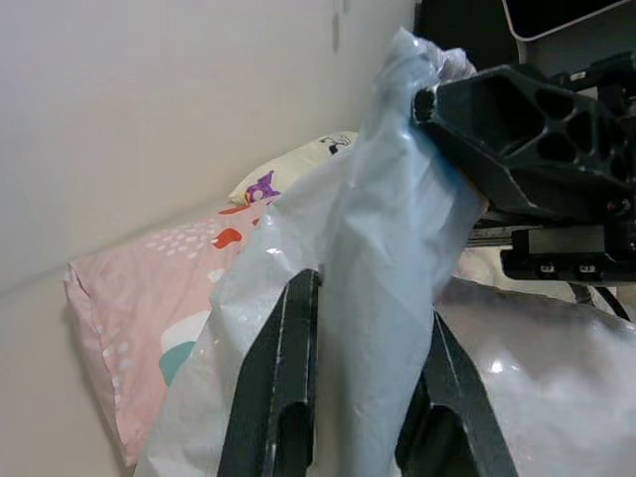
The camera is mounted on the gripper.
The actual distance between point <409, 261> and point <340, 311> is close to 15 millimetres.
The depth of point <437, 126> is 68 millimetres.
The extra depth of point <163, 328> over point <600, 181> is 395 millimetres.
From point <224, 41> to point <437, 126> it is 850 millimetres.
The depth at point <340, 311> is 71 millimetres.
Depth comparison of point <409, 261> and point <224, 41>: the farther is point <224, 41>.
